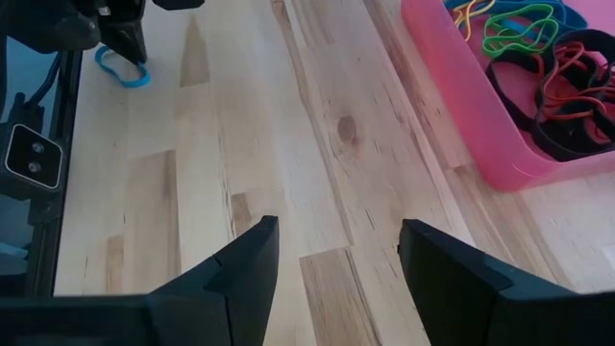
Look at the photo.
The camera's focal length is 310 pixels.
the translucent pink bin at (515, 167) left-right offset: 0.125 metres right
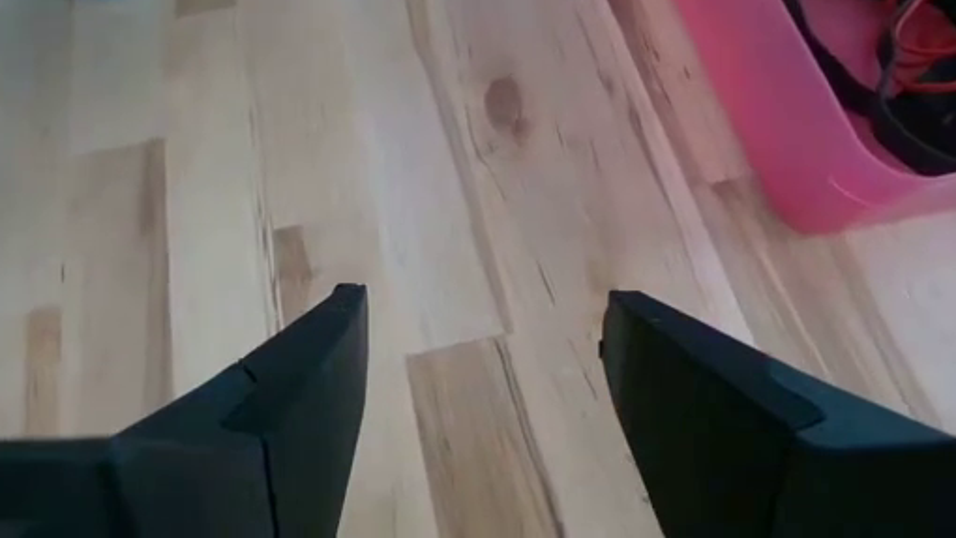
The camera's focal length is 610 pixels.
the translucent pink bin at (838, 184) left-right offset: 0.125 metres right
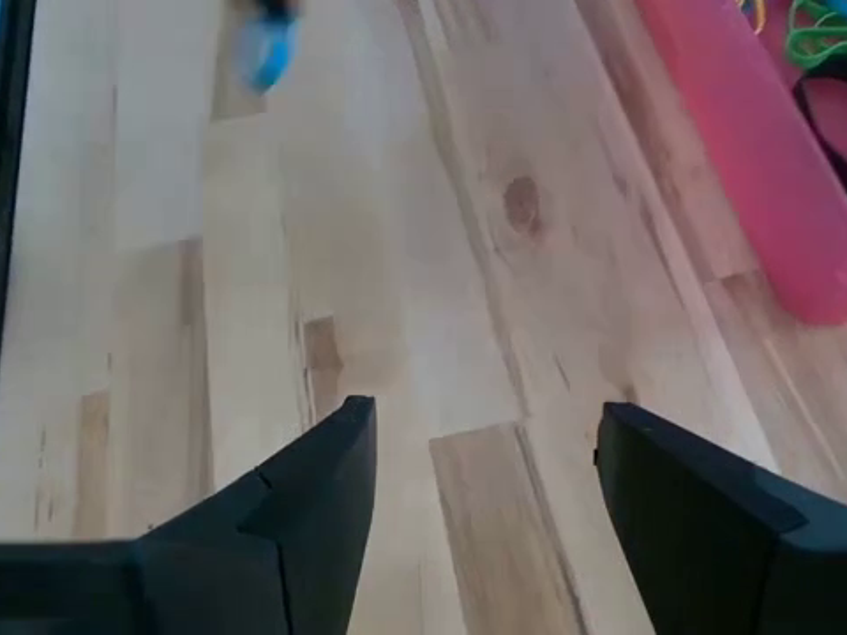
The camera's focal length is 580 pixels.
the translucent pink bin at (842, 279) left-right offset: 0.133 metres right
